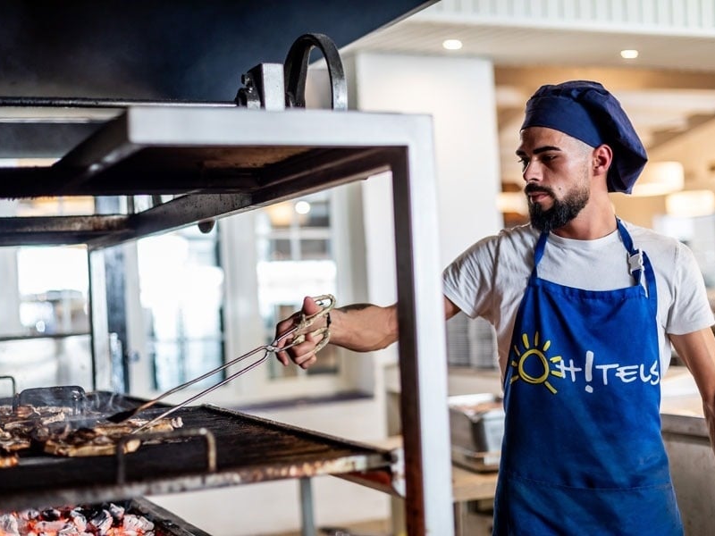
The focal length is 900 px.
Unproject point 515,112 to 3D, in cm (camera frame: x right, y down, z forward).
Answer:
(168, -166, 962)

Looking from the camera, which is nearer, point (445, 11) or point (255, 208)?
point (255, 208)

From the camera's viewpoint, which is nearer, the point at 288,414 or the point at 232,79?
the point at 232,79

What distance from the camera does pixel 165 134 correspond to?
969mm

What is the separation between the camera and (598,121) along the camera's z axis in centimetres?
205

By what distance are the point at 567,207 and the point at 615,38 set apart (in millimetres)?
3723

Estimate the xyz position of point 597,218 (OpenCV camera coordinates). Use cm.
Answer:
(54, -11, 203)

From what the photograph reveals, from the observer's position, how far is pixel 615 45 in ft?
18.1

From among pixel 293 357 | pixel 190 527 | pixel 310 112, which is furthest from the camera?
pixel 190 527

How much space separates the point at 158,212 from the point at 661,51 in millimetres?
4497

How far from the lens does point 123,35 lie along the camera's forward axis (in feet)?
5.56

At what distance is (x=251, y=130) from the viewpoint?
3.33 feet

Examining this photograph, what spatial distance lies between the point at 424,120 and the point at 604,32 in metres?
4.46

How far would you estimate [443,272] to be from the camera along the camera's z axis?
2191 mm

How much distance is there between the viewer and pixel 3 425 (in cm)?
173

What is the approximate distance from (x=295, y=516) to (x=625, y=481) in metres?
3.85

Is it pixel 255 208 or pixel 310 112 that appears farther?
pixel 255 208

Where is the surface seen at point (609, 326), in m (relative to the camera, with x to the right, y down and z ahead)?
(0.54, 0.13, 1.93)

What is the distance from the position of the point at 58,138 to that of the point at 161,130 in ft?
4.13

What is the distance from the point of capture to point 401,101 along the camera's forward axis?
558 cm

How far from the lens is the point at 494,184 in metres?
5.97

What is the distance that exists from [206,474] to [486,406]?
2541mm

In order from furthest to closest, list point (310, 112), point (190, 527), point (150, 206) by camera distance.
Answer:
point (150, 206)
point (190, 527)
point (310, 112)
